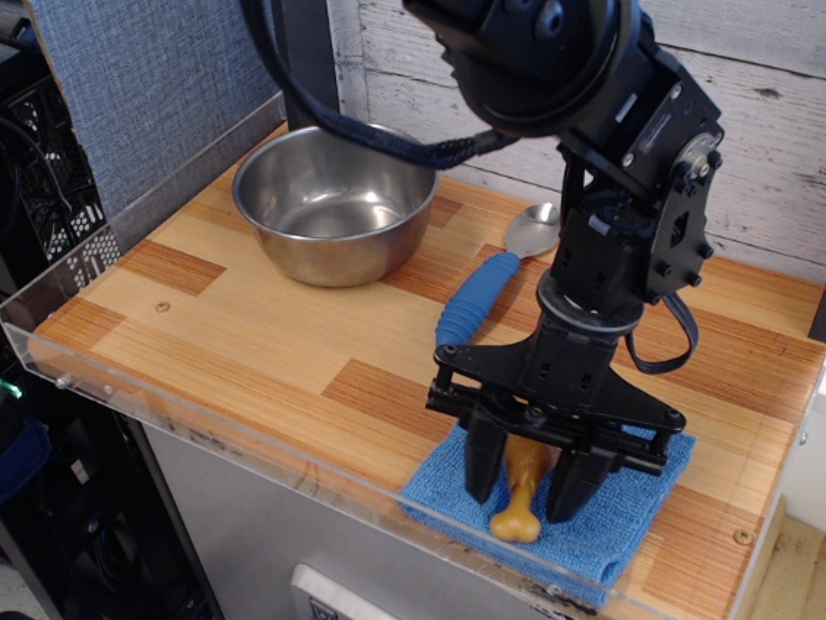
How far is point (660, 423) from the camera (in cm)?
35.2
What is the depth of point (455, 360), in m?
0.356
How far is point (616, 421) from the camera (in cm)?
35.1
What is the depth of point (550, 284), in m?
0.328
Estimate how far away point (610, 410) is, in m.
0.352
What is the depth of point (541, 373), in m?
0.341
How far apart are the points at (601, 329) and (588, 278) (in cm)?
1.9
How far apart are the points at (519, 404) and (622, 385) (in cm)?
4.3
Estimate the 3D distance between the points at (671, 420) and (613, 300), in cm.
7.0
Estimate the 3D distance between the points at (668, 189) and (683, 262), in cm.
4.3
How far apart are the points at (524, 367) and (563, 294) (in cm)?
4.7
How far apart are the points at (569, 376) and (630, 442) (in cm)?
4.8
